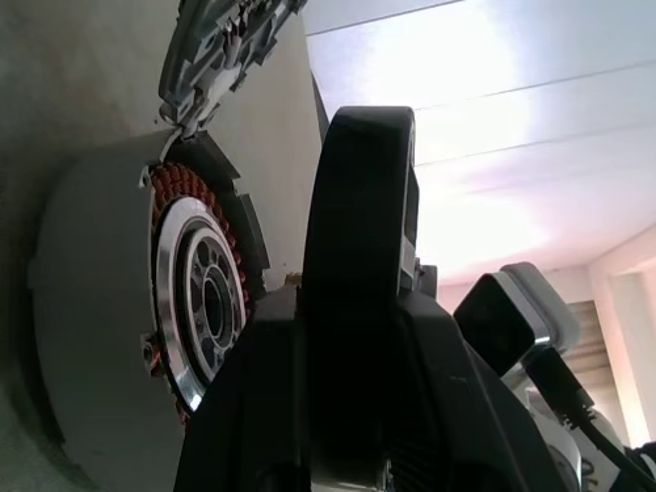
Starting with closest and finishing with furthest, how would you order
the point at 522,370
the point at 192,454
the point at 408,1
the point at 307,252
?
the point at 192,454 < the point at 307,252 < the point at 522,370 < the point at 408,1

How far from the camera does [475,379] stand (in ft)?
0.220

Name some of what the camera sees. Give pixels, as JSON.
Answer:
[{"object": "housing", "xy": [100, 324]}]

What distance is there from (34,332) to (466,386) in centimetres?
8.9

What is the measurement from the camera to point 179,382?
9.9 cm

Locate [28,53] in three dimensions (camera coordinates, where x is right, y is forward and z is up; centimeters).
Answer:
(-6.9, 11.4, 4.5)

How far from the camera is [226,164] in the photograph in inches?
6.26

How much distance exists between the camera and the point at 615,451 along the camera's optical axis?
0.695 feet

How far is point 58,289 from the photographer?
0.099m

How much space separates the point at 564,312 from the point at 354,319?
0.175m

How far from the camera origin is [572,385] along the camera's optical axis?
0.218m

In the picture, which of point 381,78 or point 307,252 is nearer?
point 307,252

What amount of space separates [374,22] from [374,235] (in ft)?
3.072

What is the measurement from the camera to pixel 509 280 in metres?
0.236

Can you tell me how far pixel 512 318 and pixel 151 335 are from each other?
17.8cm

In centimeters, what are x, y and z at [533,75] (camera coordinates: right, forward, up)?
(46.9, 120.2, 39.2)

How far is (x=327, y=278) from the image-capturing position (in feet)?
0.272
